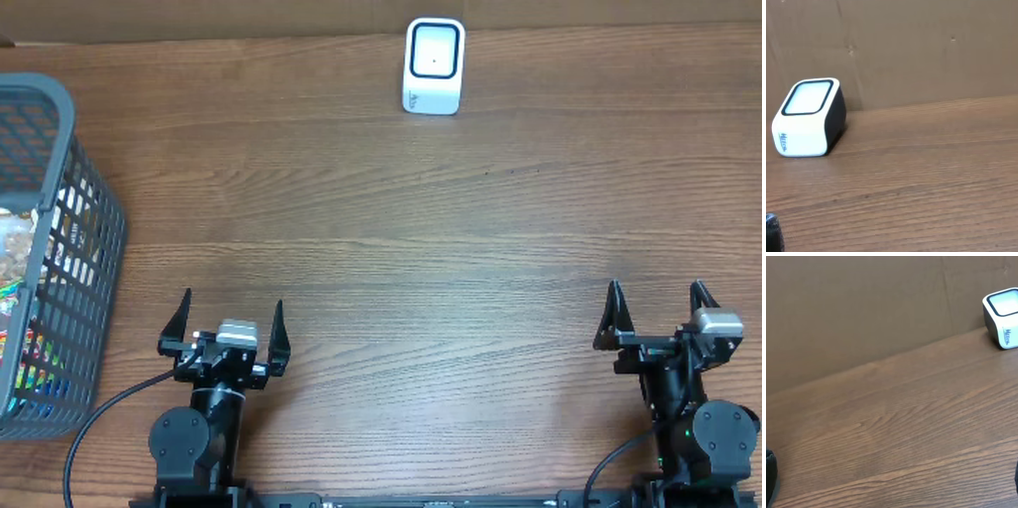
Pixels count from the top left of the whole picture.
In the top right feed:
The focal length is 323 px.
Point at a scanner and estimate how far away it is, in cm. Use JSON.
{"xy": [807, 116], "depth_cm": 49.3}
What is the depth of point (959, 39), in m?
0.587
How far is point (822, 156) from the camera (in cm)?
50.0
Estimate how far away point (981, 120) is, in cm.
53.7
